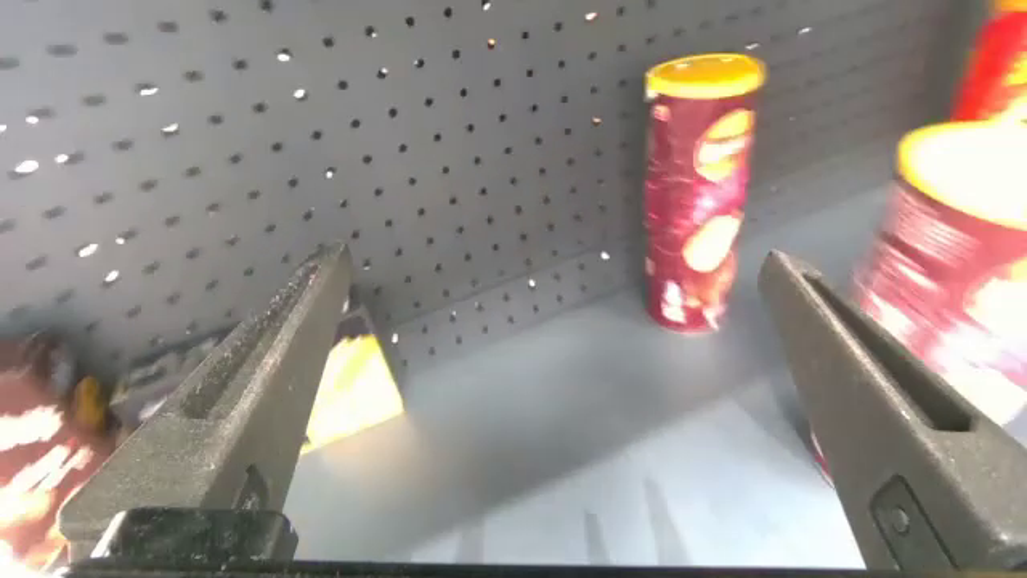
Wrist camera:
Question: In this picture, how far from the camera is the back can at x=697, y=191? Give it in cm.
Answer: It's roughly 36.8 cm from the lens.

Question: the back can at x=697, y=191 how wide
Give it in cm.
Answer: Roughly 7.7 cm.

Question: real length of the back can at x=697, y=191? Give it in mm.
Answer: Roughly 211 mm at its longest.

